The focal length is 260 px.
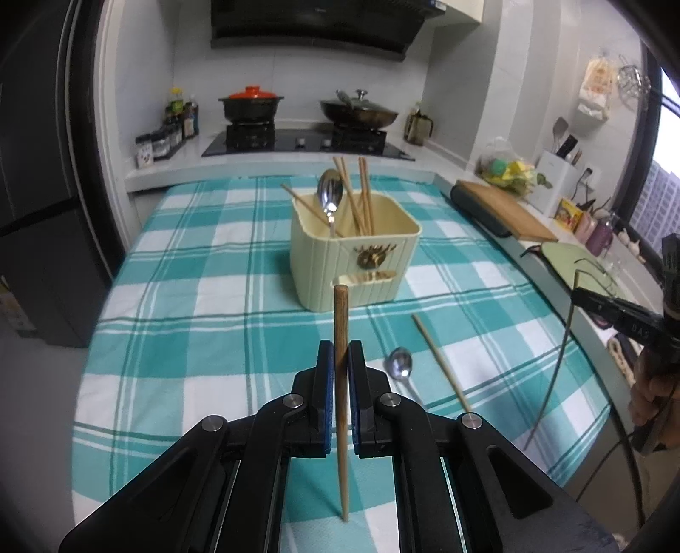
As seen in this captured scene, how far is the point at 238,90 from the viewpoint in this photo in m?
0.903

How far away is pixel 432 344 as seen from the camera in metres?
0.345

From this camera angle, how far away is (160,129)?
2.095 ft

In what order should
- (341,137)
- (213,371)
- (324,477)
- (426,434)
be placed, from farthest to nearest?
1. (341,137)
2. (213,371)
3. (324,477)
4. (426,434)

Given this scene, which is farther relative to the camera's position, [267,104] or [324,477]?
[267,104]

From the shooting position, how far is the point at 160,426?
0.208 metres

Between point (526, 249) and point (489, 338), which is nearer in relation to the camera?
point (489, 338)

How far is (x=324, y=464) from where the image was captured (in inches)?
8.57

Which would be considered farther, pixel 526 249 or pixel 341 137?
pixel 341 137

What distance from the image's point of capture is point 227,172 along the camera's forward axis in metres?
0.655

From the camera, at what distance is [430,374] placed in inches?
12.30

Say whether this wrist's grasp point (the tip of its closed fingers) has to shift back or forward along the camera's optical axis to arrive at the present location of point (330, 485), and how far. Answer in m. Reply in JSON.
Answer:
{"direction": "forward", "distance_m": 0.070}

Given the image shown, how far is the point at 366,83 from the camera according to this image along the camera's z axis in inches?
39.99

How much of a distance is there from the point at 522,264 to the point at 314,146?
2.419 ft

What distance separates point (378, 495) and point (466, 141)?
3.838ft

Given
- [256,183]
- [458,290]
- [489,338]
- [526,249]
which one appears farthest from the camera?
[256,183]

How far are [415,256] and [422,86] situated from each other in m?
1.166

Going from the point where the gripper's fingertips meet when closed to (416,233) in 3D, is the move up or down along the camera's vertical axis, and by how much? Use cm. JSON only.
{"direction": "up", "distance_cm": 9.7}

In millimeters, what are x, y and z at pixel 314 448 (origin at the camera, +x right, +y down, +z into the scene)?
(-7, 49, 66)

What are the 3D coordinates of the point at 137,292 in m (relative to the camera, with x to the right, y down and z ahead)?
(-0.326, 0.016, 0.336)

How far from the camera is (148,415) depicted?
21.2 cm

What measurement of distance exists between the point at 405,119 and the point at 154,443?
154.3 cm

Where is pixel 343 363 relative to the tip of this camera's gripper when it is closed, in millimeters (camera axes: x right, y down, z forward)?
(3, 4, -10)

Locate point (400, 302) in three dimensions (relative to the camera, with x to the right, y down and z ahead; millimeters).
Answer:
(98, 33, 406)

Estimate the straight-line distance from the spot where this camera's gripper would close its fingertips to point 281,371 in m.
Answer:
0.188

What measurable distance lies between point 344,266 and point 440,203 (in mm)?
580

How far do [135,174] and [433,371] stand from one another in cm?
89.5
